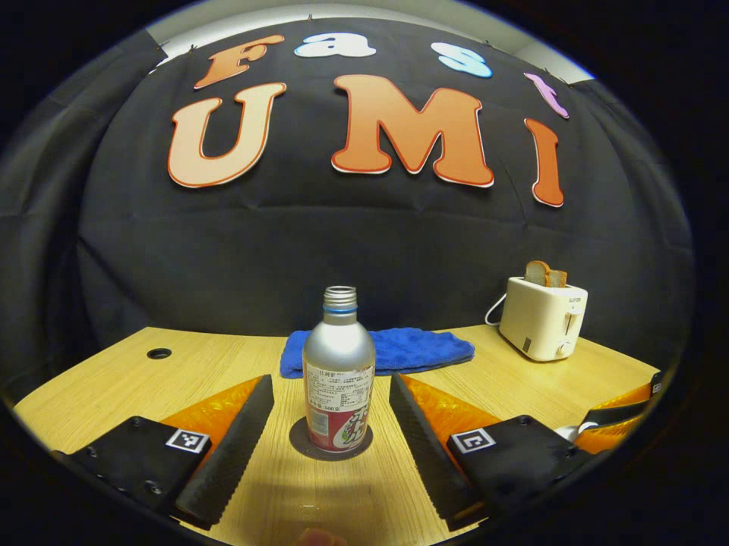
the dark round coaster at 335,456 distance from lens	164 millimetres
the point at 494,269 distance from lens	538 millimetres
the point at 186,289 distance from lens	427 millimetres
